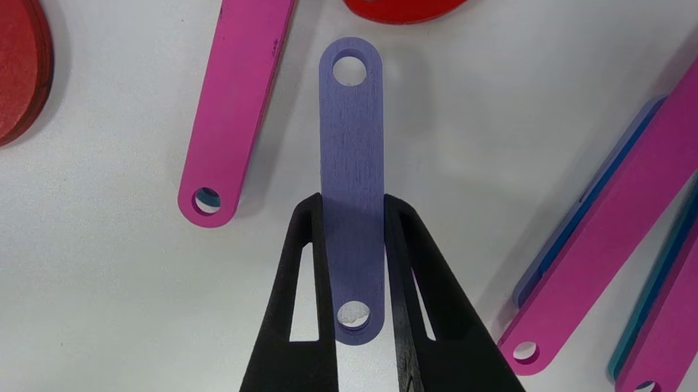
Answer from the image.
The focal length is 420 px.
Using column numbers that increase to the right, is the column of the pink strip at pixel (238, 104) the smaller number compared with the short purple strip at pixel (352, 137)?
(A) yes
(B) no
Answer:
(A) yes
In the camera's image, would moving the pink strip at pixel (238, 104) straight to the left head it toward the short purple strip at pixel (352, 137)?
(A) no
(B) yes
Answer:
(A) no
